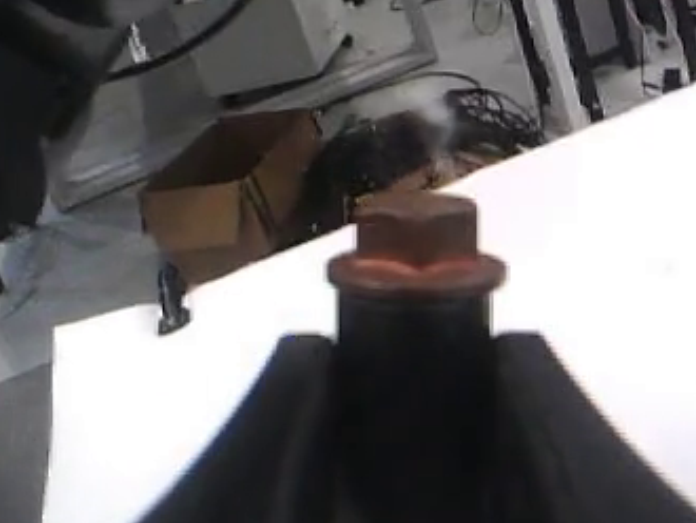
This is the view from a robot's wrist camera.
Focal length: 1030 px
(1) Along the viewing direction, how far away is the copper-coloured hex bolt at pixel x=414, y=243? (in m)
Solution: 0.110m
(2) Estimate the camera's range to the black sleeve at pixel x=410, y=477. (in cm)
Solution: 10.9cm
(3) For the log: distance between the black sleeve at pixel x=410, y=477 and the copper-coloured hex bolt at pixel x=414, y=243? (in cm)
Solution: 2.4cm
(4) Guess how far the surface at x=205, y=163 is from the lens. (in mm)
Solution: 2223mm
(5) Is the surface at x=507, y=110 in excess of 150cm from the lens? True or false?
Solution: True
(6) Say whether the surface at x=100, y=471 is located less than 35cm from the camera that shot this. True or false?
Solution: False
